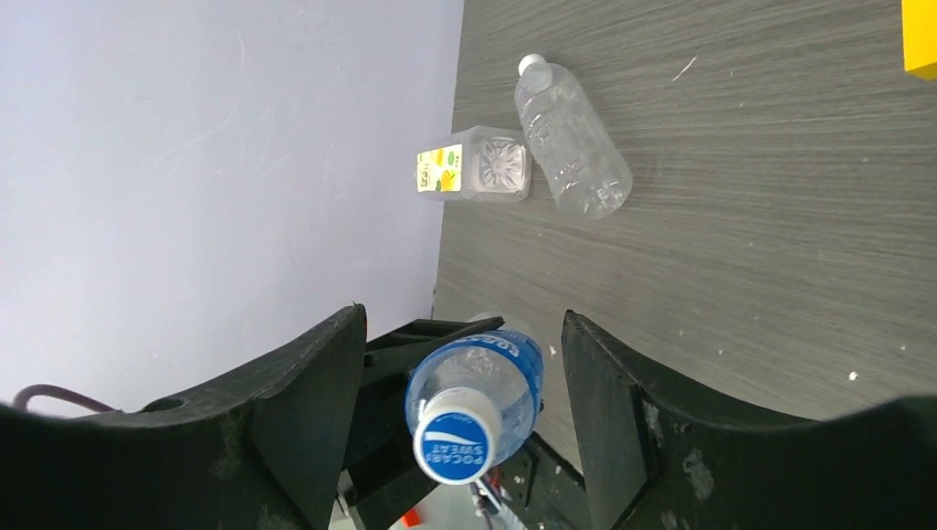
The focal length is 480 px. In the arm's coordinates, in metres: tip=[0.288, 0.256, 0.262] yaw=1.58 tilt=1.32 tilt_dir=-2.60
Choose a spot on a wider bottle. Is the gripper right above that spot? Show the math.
Wider bottle: pixel (453, 449)
Where the gripper would land: (866, 321)
Gap right in the image ≈ -0.020 m
Gap up in the image ≈ -0.046 m
Image right, in the arm's axes = (cos(yaw), sin(yaw)) = (cos(1.58), sin(1.58)) = (-0.009, 1.000)
Image up, in the arm's axes = (-sin(yaw), cos(yaw)) = (-1.000, -0.009)
Move = gap right × image right + gap up × image up = -0.020 × (-0.009, 1.000) + (-0.046) × (-1.000, -0.009) = (0.046, -0.020) m
Goal = tip + move = (0.288, 0.256) + (0.046, -0.020) = (0.334, 0.236) m
Distance to move = √(0.046² + (-0.020)²) = 0.050 m
Lined up (within 0.02 m)? 0.050 ≥ 0.02, so no
